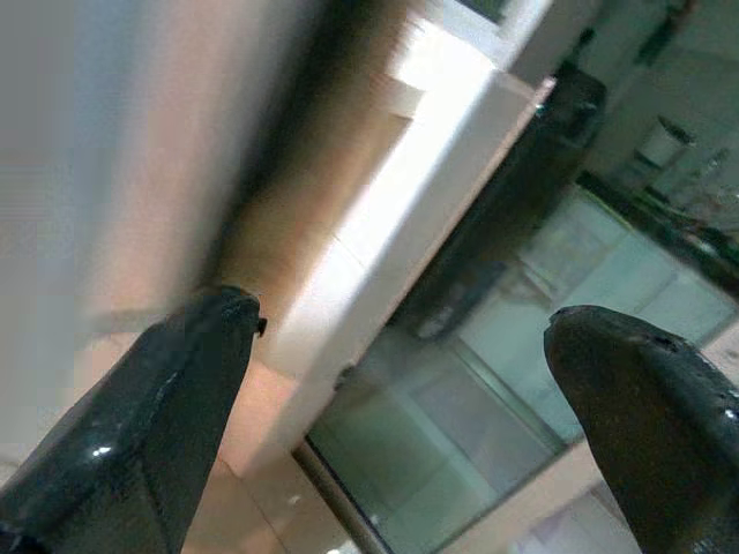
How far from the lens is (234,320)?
0.090 m

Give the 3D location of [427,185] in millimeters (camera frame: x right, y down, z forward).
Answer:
(88, -132, 712)

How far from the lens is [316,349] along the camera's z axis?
0.815m

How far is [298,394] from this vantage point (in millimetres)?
847

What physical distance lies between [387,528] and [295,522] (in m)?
0.231

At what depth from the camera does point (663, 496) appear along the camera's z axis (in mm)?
72

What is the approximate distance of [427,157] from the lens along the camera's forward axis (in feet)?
2.267

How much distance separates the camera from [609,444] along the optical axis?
3.25 inches

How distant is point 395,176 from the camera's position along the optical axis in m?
0.701

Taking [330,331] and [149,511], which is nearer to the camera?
[149,511]

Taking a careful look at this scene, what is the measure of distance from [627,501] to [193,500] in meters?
0.073

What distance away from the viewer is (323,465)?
1.030 metres

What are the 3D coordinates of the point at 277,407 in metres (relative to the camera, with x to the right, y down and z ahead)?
(-0.167, 0.246, 0.842)

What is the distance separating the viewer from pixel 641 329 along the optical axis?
0.262 ft

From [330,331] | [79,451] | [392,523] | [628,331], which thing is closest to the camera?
[79,451]

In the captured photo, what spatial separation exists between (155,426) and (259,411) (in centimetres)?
83.0

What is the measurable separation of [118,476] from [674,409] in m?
0.074

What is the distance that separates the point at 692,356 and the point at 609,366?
0.040 ft

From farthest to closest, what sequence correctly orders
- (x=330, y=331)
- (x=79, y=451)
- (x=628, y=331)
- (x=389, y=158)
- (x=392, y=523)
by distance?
(x=392, y=523) → (x=330, y=331) → (x=389, y=158) → (x=628, y=331) → (x=79, y=451)

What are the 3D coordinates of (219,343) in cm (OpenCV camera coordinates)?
(-2.7, 1.3, 8.3)

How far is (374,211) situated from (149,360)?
2.193 ft

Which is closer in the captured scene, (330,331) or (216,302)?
(216,302)

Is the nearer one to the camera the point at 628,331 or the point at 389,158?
the point at 628,331
